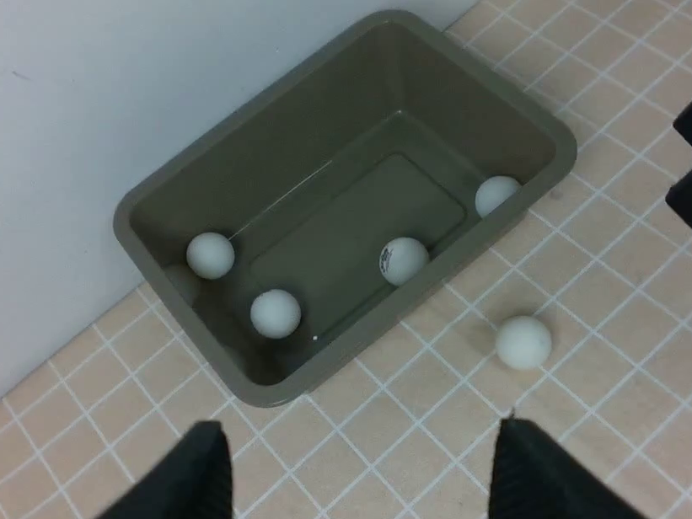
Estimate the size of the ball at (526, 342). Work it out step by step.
Actual size ≈ 3.8 cm
Opposite edges: (496, 342), (551, 342)
Apparent size = 551 − 496 = 55 px
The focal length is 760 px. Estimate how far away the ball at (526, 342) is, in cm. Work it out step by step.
Depth = focal length × actual size ÷ apparent size = 760 × 3.8 ÷ 55 = 52.5 cm
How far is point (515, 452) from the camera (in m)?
0.103
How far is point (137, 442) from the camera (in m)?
0.607
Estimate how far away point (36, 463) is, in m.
0.618
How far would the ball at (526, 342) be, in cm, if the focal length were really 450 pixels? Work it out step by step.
Depth = focal length × actual size ÷ apparent size = 450 × 3.8 ÷ 55 = 31.1 cm
